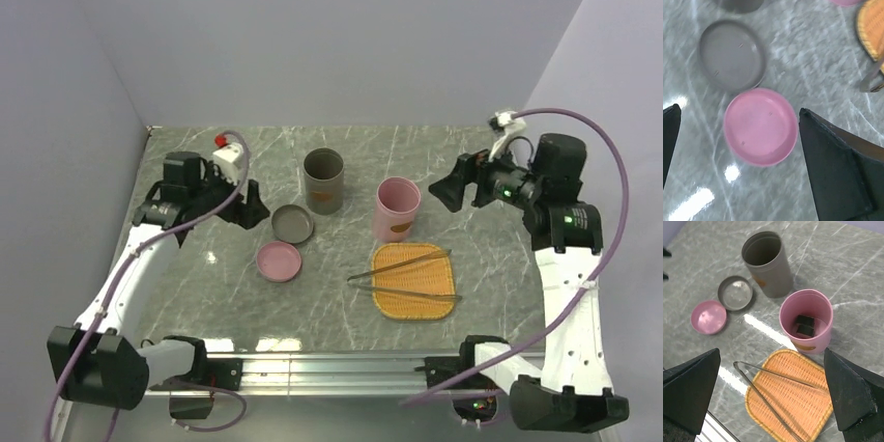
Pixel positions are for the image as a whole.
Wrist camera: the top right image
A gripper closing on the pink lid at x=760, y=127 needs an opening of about 11.2 centimetres.
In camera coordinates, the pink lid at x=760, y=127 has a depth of 34.5 centimetres.
